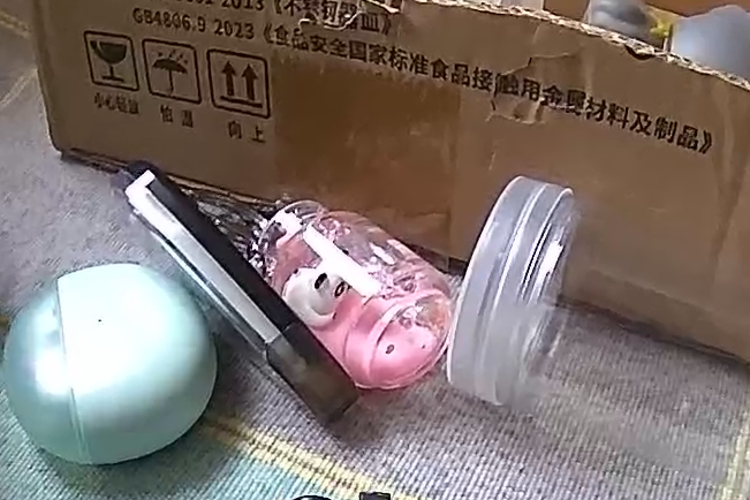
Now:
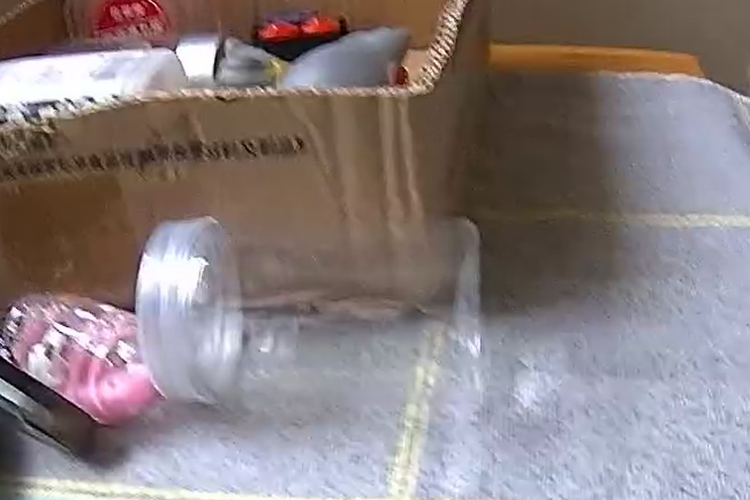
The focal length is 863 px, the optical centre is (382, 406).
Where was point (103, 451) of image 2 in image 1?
[352, 424]
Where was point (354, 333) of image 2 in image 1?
[671, 370]
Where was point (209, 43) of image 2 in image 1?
out of view
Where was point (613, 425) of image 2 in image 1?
out of view
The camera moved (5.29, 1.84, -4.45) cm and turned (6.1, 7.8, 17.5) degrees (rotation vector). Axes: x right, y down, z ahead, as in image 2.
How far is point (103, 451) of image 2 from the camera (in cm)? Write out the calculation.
Same point in image 1: (352, 424)
Lens distortion: too large to triangulate
Depth ≈ 24.4 cm
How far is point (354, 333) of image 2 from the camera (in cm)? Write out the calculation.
Same point in image 1: (671, 370)
Lens distortion: too large to triangulate
Depth ≈ 27.3 cm
